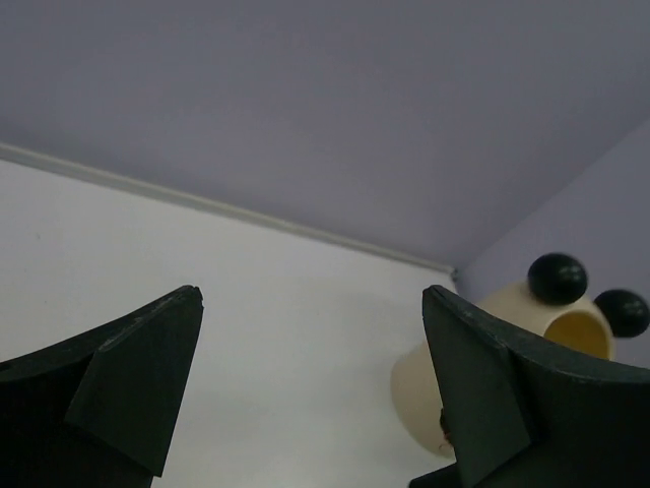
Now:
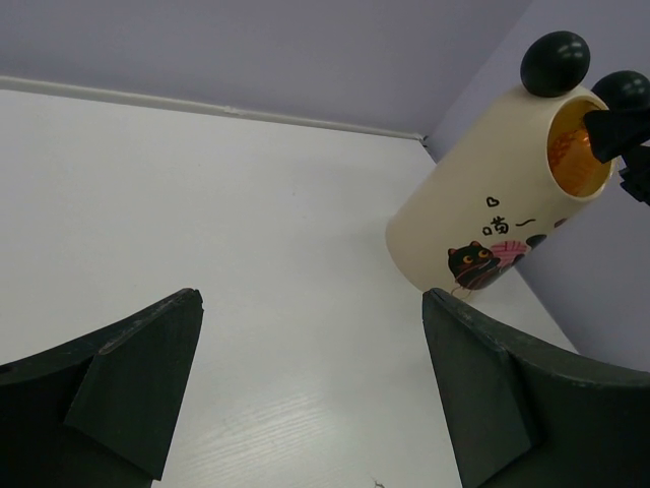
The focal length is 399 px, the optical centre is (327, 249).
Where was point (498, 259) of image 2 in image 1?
hidden
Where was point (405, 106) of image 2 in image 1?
[442, 244]
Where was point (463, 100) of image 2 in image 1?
[497, 249]
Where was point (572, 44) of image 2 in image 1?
[571, 268]
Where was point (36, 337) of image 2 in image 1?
hidden
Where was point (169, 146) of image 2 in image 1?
[221, 258]
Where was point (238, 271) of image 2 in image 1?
[247, 388]
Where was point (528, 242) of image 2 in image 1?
hidden
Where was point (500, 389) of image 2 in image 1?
on the gripper
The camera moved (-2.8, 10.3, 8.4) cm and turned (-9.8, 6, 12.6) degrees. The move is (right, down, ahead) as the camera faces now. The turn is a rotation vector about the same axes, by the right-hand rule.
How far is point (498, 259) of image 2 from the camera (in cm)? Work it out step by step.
Match in image 1: hidden, so can't triangulate
Depth by eye: about 57.9 cm
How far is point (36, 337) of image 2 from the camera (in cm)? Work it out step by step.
Match in image 1: hidden, so can't triangulate
Depth by eye: about 36.8 cm
